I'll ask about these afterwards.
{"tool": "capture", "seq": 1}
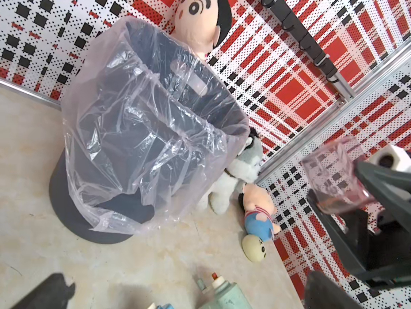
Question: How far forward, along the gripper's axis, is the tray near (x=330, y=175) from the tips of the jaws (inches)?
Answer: 5.2

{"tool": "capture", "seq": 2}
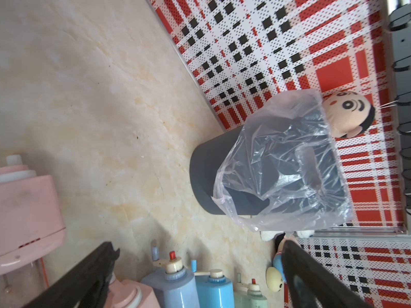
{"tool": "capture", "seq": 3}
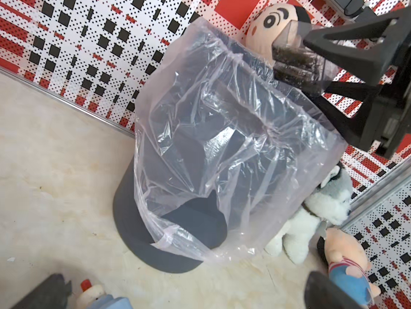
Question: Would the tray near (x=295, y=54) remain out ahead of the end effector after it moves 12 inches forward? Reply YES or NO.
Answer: NO

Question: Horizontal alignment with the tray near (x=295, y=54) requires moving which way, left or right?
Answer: right

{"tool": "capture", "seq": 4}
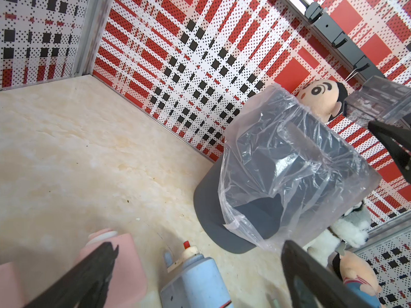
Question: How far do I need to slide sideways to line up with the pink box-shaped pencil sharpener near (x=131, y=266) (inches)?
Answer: 2.7 to the left

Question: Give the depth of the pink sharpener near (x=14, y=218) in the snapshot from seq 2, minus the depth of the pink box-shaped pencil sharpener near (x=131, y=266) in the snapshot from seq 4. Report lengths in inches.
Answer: -1.6

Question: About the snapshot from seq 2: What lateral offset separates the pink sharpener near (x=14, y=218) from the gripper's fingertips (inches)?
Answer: 5.8 to the left

